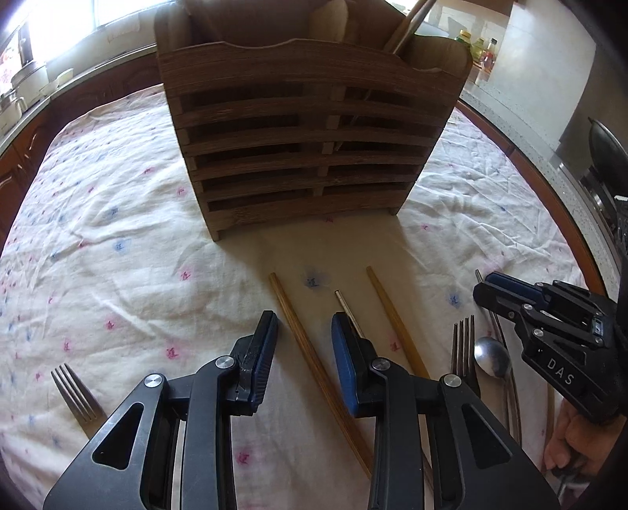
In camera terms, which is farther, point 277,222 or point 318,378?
point 277,222

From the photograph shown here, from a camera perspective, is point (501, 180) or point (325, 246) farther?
point (501, 180)

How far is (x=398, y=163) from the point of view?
0.132 meters

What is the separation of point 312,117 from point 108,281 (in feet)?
0.518

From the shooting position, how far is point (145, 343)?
4.29 inches

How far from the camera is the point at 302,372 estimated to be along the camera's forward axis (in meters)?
0.113

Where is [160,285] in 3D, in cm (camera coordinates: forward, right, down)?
(12.8, -8.6, 1.7)

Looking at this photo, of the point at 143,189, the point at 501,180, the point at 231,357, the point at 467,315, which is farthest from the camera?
the point at 501,180

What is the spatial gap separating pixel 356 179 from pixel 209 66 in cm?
10.2

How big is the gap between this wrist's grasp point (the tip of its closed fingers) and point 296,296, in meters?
0.014

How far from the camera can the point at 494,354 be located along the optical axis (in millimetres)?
120

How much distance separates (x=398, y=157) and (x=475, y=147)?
0.956ft

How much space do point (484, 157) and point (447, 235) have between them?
0.769ft

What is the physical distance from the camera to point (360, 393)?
0.067m

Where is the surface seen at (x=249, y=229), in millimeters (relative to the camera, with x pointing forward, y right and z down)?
(155, -35, -18)

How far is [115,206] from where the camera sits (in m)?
0.157

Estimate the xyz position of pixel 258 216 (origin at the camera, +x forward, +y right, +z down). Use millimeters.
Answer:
(145, -26, -25)

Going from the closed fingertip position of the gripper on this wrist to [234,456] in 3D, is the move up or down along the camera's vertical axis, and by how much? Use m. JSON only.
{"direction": "down", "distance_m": 0.063}

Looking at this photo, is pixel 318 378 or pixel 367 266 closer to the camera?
pixel 318 378

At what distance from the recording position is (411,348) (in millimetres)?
123

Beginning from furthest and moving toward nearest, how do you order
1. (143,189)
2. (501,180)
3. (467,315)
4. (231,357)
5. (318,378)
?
(501,180), (143,189), (467,315), (318,378), (231,357)

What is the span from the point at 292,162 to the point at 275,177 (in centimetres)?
1.3

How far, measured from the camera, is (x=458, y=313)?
0.452ft

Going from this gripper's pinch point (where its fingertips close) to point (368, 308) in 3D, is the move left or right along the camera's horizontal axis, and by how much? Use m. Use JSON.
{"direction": "right", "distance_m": 0.039}

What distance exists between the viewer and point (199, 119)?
0.081 metres

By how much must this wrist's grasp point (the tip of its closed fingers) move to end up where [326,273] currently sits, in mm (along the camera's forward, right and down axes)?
(14, 15, -25)

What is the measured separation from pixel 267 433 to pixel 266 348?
49 mm
